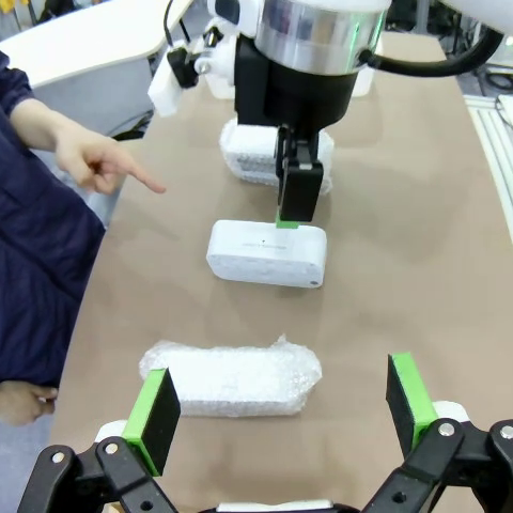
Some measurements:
### How long is the bare clock at (265, 253)? A rough figure will do.
Roughly 13 cm.

### Work out how far the bare clock at (265, 253) is from the wrapped clock at (232, 376). A rough figure will do.
Estimated: 14 cm.

### Please tell me whether the wrapped clock at (232, 376) or the bare clock at (265, 253) is farther from the camera.
the bare clock

